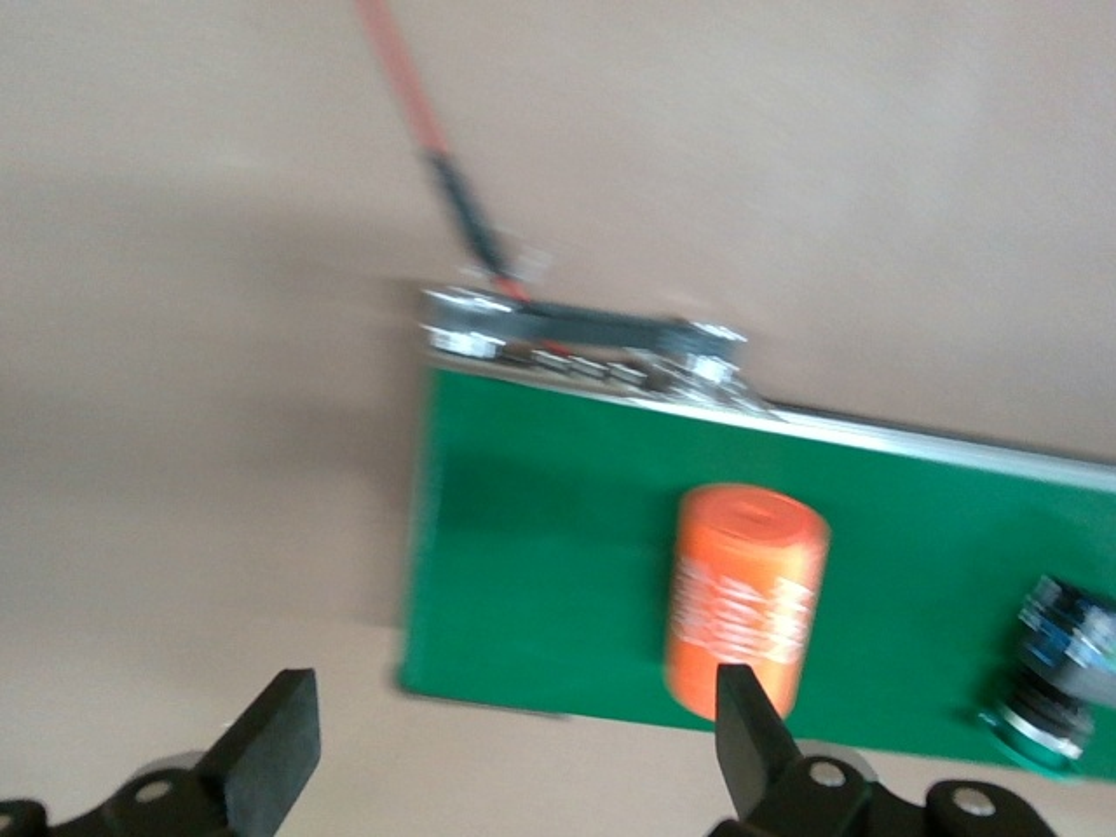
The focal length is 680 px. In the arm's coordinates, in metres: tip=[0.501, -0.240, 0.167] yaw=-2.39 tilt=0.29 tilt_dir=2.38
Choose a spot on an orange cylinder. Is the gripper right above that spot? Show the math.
Orange cylinder: pixel (750, 562)
Spot straight below the gripper: (531, 483)
Error right in the picture ≈ 0.078 m
Error up in the picture ≈ -0.015 m
Picture right, in the arm's axes = (cos(yaw), sin(yaw)) = (cos(-2.39), sin(-2.39)) = (-0.731, -0.683)
Picture up, in the arm's axes = (-sin(yaw), cos(yaw)) = (0.683, -0.731)
Move = error right × picture right + error up × picture up = 0.078 × (-0.731, -0.683) + (-0.015) × (0.683, -0.731) = (-0.067, -0.042) m
New position = tip + move = (0.501, -0.240) + (-0.067, -0.042) = (0.434, -0.282) m
Length of the move = √((-0.067)² + (-0.042)²) = 0.079 m
Lined up (within 0.02 m)? 0.079 ≥ 0.02, so no
